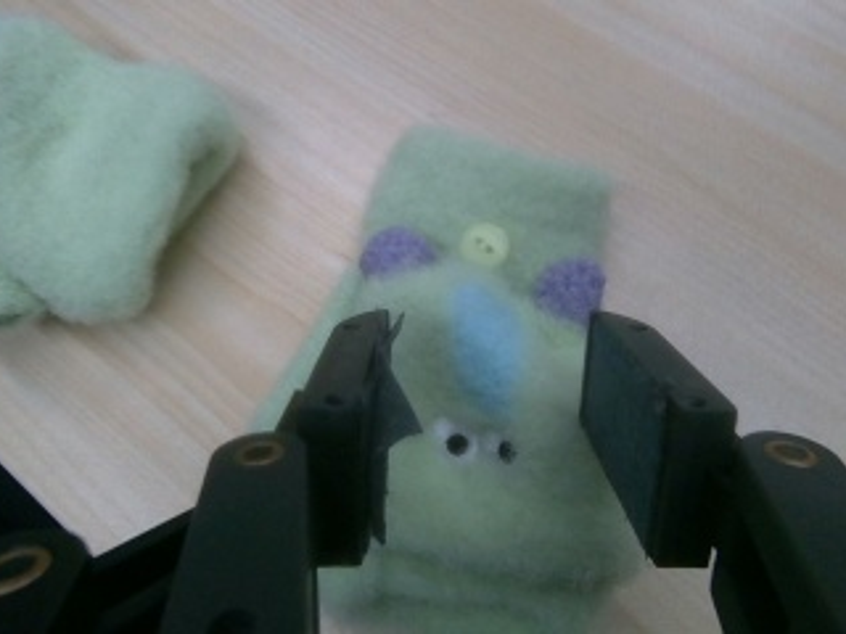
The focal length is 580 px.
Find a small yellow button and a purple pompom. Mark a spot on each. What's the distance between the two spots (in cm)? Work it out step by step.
Small yellow button: at (485, 244), depth: about 13.8 cm
Purple pompom: at (569, 283), depth: about 12.9 cm
Offset across the image: about 2.1 cm
Depth offset = 13.8 - 12.9 = 0.9 cm
Straight-line distance = sqrt(offset across the image^2 + depth offset^2) = sqrt(2.1^2 + 0.9^2) = 2.3 cm
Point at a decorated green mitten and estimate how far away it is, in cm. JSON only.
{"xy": [503, 558], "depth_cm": 10.1}
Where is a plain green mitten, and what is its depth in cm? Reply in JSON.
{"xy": [56, 151], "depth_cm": 14.4}
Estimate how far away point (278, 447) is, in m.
0.069
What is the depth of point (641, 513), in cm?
7.6
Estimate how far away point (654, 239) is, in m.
0.146
